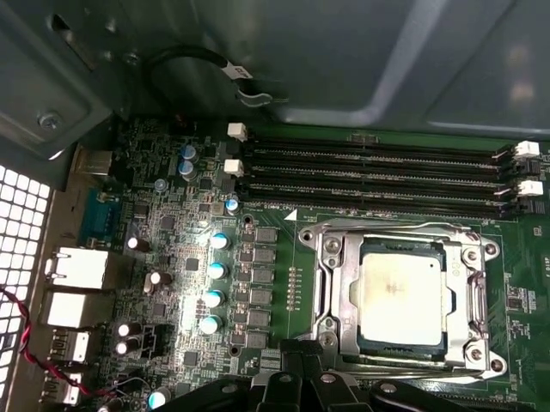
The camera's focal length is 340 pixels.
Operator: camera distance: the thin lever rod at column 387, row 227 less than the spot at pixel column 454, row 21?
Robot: no
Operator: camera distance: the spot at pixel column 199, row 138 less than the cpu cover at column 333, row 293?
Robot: no
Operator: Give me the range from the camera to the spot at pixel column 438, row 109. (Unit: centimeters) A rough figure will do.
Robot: roughly 17 centimeters
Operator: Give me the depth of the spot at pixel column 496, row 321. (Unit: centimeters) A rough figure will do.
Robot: roughly 17 centimeters
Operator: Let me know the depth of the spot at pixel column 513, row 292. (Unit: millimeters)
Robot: roughly 169 millimeters
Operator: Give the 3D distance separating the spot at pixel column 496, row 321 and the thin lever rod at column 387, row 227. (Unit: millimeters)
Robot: roughly 70 millimeters
